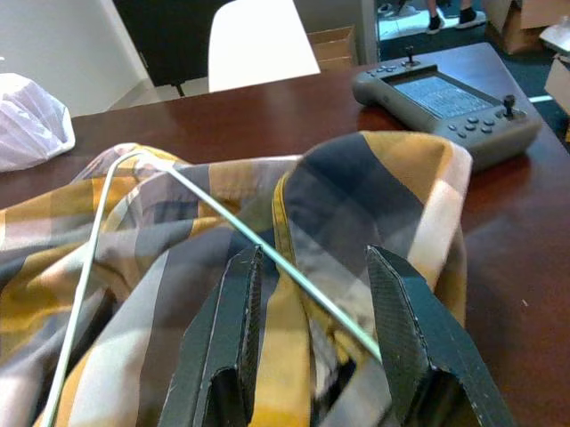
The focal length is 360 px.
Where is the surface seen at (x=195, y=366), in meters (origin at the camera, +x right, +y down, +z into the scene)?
(-0.016, 0.030, 0.067)

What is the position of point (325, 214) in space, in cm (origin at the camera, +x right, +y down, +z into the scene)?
(2.4, 0.5, 20.3)

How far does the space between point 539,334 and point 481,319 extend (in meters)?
0.02

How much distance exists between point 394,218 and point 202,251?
0.326ft

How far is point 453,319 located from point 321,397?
90 millimetres

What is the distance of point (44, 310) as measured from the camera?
8.79 inches

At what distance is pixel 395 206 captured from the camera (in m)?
0.18

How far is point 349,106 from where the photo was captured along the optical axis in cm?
43.0

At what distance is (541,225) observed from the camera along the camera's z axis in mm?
220

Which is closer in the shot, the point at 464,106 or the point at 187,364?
the point at 187,364

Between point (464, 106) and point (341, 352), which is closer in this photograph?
point (341, 352)

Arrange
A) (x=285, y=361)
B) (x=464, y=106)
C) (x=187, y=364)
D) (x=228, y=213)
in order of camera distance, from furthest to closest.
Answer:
(x=464, y=106) → (x=228, y=213) → (x=285, y=361) → (x=187, y=364)

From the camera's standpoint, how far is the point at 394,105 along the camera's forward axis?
0.37 m

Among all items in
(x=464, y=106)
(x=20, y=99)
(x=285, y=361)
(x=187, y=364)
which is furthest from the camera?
(x=20, y=99)

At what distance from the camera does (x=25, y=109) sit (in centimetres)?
54.8

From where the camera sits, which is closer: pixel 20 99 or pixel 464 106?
pixel 464 106

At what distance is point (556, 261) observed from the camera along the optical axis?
197 mm

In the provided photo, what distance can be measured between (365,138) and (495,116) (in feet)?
0.52

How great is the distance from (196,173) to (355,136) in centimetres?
11.9

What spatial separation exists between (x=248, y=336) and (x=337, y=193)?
14.3cm

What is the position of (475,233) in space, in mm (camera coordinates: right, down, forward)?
(122, 18, 226)

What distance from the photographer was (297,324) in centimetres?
16.5

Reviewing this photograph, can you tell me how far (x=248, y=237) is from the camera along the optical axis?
0.19 meters
